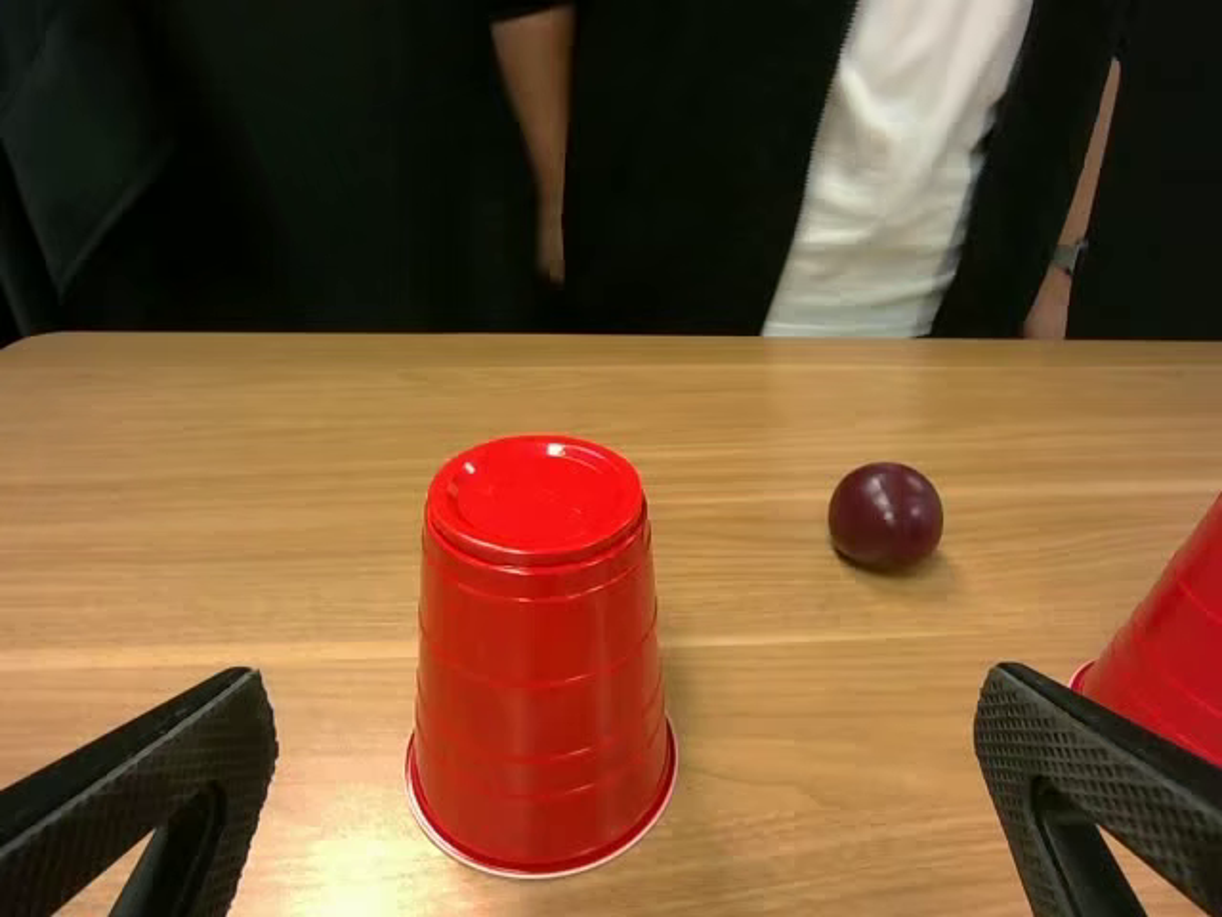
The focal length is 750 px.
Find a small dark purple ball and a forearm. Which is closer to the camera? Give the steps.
Small dark purple ball: pixel (884, 511), depth ≈ 34.4 cm
Forearm: pixel (531, 42), depth ≈ 57.6 cm
Depths: 34.4 < 57.6
Closer to the camera: small dark purple ball
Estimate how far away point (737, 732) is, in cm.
27.6
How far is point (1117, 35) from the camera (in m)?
0.594
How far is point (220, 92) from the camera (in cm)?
57.7
